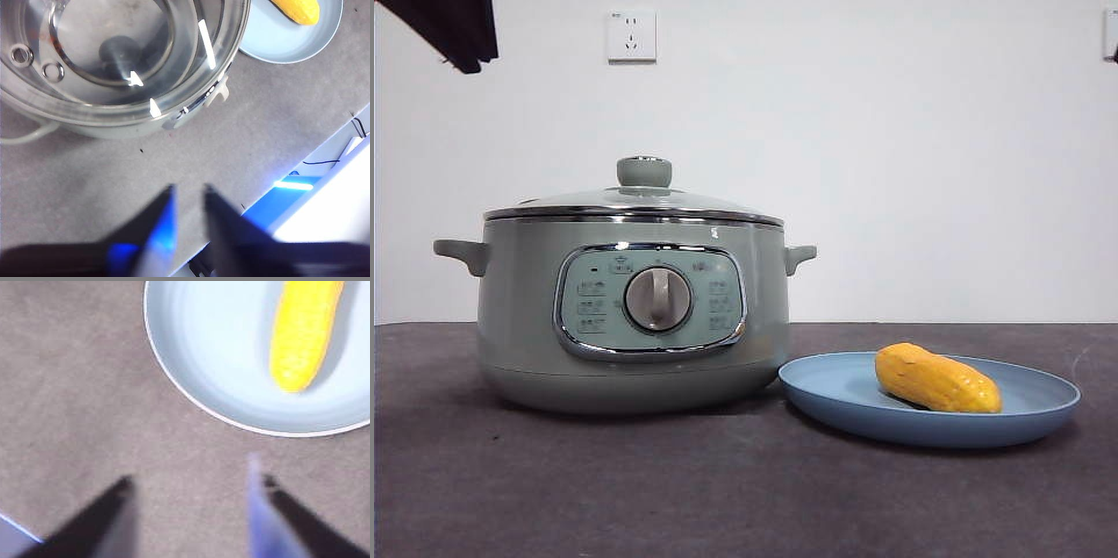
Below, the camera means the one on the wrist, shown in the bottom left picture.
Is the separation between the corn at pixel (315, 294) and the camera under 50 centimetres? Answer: Yes.
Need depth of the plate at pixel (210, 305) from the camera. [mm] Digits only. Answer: 355
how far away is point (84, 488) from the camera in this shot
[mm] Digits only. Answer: 339
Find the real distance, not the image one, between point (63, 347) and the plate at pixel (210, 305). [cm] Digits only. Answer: 11
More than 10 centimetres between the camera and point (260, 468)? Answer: Yes.
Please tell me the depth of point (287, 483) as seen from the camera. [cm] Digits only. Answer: 31
